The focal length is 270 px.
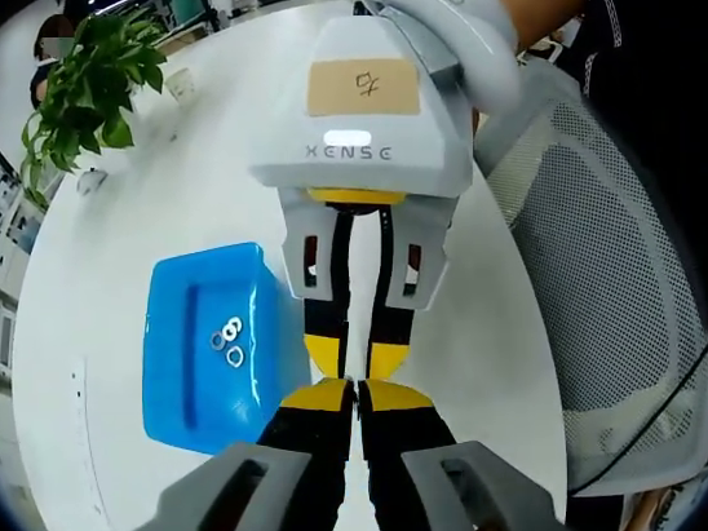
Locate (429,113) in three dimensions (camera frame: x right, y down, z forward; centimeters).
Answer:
(1.7, -3.4, 5.2)

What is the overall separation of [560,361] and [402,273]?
0.782ft

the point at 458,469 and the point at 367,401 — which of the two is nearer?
the point at 458,469

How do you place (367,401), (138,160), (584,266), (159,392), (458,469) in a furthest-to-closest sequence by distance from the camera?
(138,160) → (584,266) → (159,392) → (367,401) → (458,469)

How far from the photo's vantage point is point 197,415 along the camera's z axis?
0.650 feet

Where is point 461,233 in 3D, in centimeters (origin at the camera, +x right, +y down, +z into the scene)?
(10.7, -3.2, 25.5)

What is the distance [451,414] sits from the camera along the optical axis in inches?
7.37

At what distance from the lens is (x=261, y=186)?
1.019ft

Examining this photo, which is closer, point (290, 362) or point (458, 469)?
point (458, 469)

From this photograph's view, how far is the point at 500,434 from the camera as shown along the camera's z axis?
172 mm

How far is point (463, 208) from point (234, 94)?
500 millimetres

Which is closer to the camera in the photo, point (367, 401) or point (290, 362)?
point (367, 401)

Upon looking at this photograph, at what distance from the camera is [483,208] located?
0.27 m

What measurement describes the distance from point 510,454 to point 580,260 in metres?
0.20

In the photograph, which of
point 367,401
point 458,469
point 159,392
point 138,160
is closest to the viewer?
point 458,469

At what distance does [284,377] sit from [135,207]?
1.246 feet

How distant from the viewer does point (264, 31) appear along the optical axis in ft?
2.30

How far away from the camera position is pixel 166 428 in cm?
16.4

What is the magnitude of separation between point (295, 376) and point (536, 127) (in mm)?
359

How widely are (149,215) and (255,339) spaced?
305 mm

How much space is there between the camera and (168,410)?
0.589 ft

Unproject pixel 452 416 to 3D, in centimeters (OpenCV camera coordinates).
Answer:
(7.9, 12.3, 18.6)

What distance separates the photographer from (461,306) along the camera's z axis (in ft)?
0.74
